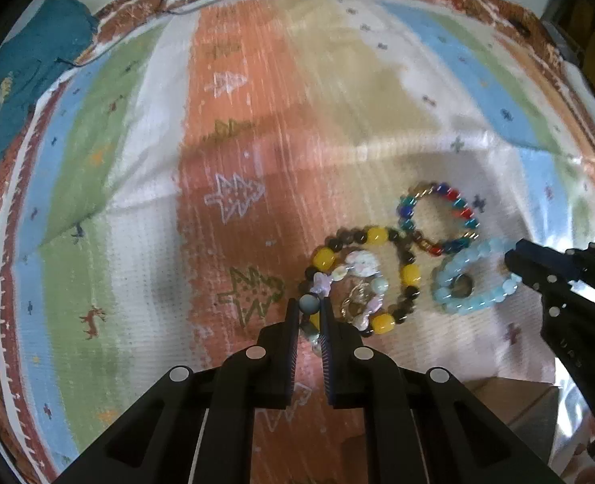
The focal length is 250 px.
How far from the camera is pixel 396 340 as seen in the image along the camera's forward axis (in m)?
0.140

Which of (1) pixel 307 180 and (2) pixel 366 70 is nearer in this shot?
(1) pixel 307 180

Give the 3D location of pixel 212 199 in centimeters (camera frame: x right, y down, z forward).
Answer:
(-5.9, -3.0, 16.4)

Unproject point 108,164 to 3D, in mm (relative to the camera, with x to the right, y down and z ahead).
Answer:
(-178, -73, 173)

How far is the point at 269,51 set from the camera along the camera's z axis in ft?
0.696

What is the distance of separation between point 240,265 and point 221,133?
0.358 ft

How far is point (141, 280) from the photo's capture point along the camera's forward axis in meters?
0.145

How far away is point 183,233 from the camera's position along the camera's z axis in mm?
156

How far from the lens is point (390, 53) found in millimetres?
216

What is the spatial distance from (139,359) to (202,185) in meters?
0.131

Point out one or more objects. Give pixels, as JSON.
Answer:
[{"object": "brown box", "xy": [517, 403]}, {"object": "pastel charm bracelet", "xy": [360, 265]}, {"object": "teal cloth", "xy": [35, 62]}, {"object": "yellow-and-brown bracelet", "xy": [411, 275]}]

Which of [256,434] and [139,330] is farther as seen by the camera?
[139,330]

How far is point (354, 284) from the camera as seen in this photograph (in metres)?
0.150

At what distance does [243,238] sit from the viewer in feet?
0.519

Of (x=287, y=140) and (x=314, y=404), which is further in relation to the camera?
(x=287, y=140)

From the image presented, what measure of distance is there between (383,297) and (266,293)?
0.074 m

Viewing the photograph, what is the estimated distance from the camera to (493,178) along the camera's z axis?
6.60 inches

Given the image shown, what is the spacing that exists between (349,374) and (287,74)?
0.804 ft
